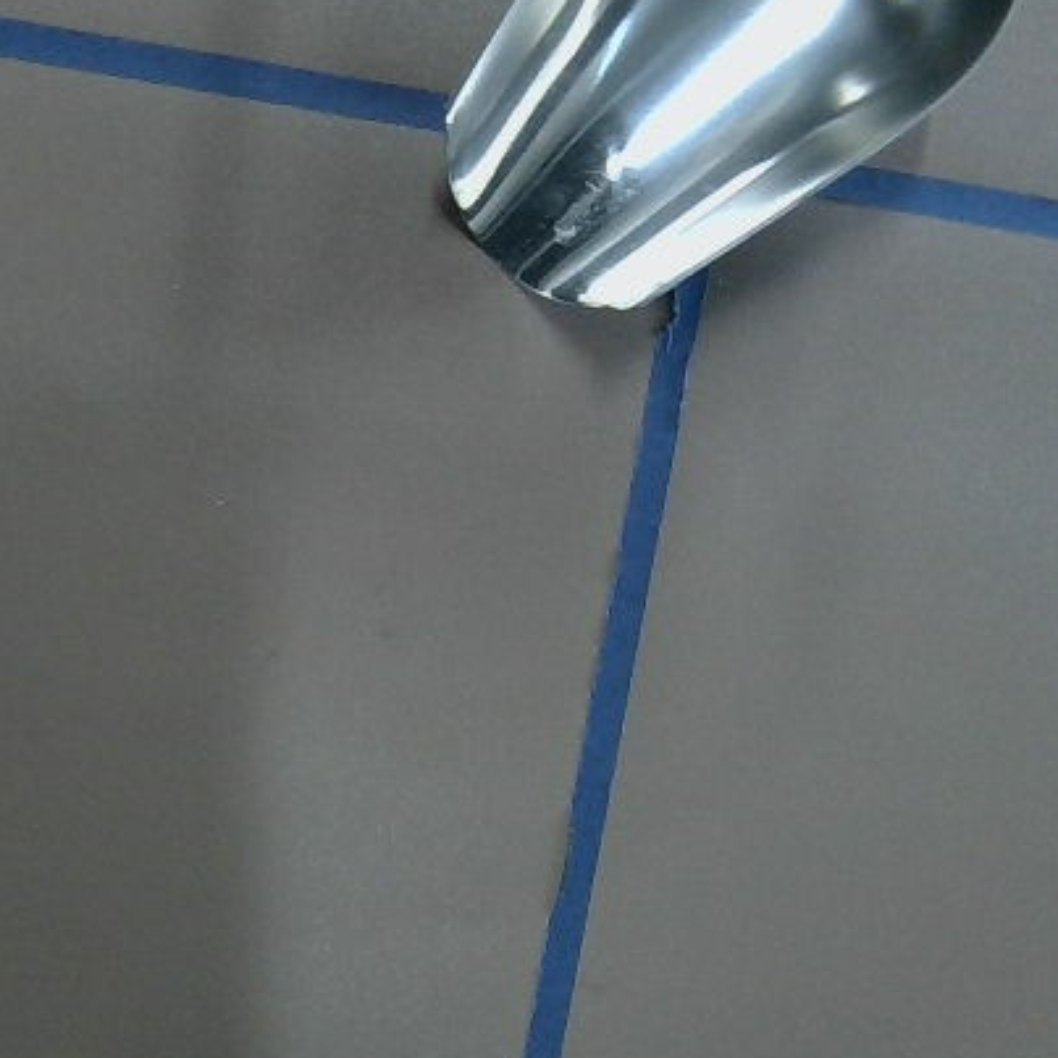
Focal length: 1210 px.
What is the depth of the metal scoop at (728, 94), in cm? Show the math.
Actual size ~ 11.6 cm
Edge pixels: (455, 94), (943, 94)
Apparent size = 943 - 455 = 488 px
Depth = focal length * actual size / apparent size = 1210 * 11.6 / 488 = 28.8 cm
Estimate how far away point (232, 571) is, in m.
0.329
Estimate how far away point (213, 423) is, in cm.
32.6
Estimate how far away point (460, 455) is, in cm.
32.6
